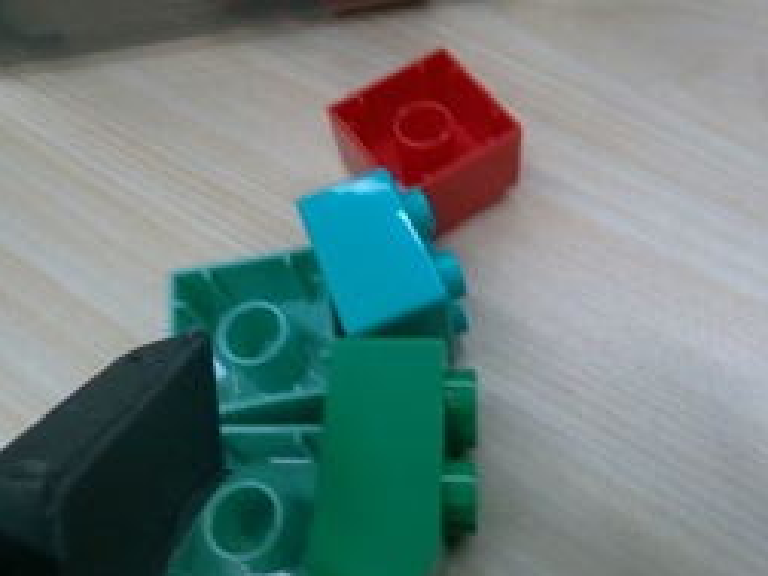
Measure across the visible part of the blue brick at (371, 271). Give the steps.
True size ~ 2.1 cm
Edge pixels: (330, 287), (435, 247)
Size in pixels = sqrt((435 - 330)**2 + (287 - 247)**2) = 112 px
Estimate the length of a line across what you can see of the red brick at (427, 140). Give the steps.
True size ~ 3.7 cm
Edge pixels: (374, 83), (486, 204)
Size in pixels = sqrt((486 - 374)**2 + (204 - 83)**2) = 165 px
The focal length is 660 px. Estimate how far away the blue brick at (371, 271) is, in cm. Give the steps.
Distance from the camera = focal length * true size / size in pixels = 660 * 2.1 / 112 = 12.4 cm
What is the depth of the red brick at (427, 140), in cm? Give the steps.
Distance from the camera = focal length * true size / size in pixels = 660 * 3.7 / 165 = 14.8 cm
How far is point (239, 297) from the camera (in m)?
0.138
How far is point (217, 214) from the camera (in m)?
0.165
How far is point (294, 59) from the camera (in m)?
0.188
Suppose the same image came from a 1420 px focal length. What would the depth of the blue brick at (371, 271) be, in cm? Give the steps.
Distance from the camera = focal length * true size / size in pixels = 1420 * 2.1 / 112 = 26.6 cm
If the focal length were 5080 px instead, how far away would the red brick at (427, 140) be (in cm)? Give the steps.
Distance from the camera = focal length * true size / size in pixels = 5080 * 3.7 / 165 = 113.9 cm
